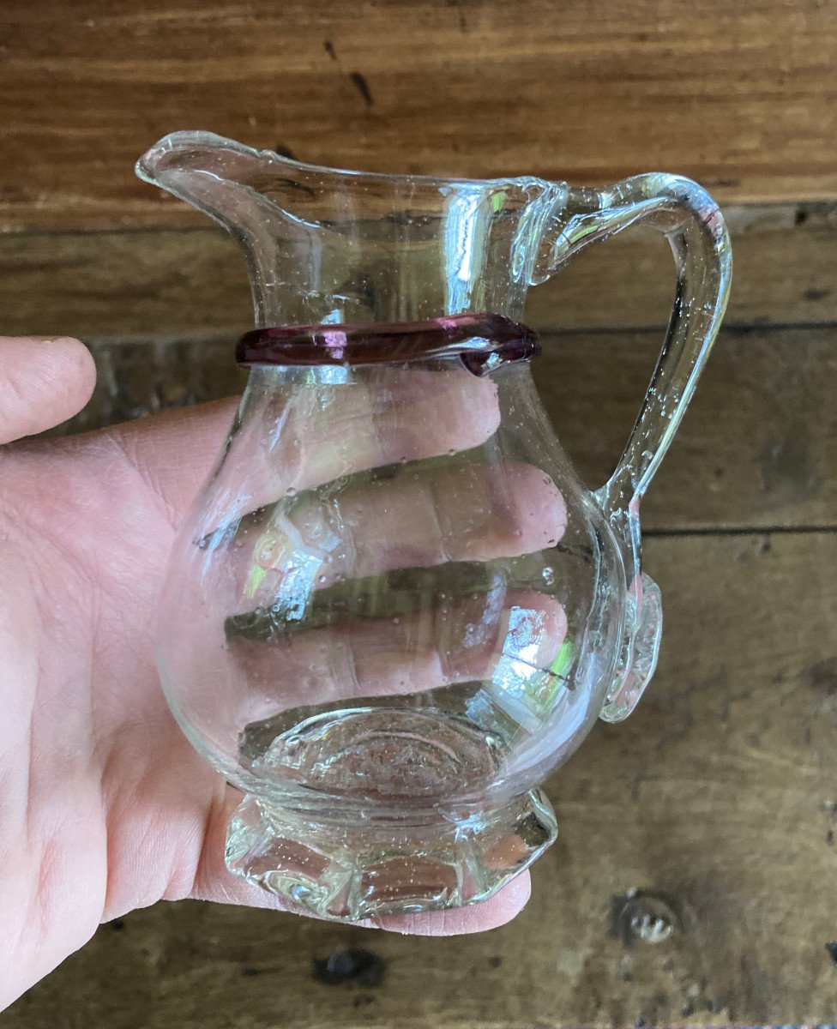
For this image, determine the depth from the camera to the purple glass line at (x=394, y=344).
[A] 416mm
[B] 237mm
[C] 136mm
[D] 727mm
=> B
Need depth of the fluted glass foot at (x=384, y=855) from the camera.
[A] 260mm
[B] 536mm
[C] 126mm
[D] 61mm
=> A
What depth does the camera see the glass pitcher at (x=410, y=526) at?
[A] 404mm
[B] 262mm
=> B
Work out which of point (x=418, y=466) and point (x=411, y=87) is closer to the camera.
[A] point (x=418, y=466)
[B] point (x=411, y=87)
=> A
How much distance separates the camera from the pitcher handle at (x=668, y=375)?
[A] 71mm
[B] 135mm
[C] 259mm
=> C
